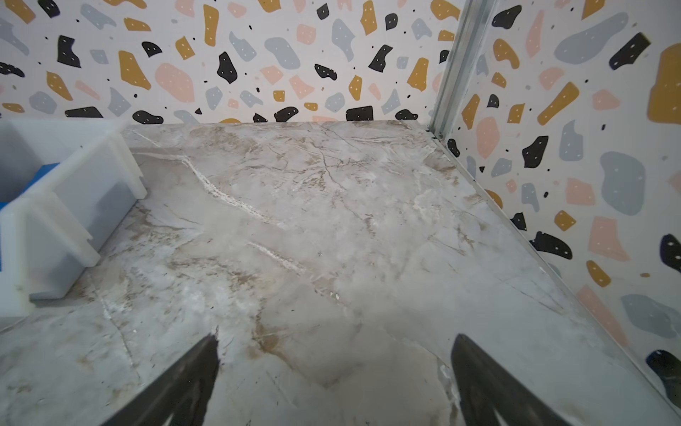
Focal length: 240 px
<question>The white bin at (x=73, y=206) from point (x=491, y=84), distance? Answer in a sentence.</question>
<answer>It's about 541 millimetres.</answer>
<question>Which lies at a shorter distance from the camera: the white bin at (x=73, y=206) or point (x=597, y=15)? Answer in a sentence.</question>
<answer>The white bin at (x=73, y=206) is closer to the camera.</answer>
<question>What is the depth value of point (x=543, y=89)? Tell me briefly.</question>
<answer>311 millimetres, roughly.</answer>
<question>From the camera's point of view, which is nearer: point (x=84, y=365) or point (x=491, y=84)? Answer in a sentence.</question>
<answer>I'd say point (x=84, y=365).</answer>
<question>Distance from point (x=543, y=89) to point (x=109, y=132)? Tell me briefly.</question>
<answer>~505 millimetres</answer>
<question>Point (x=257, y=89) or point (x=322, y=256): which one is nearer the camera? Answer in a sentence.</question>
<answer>Point (x=322, y=256) is nearer.</answer>
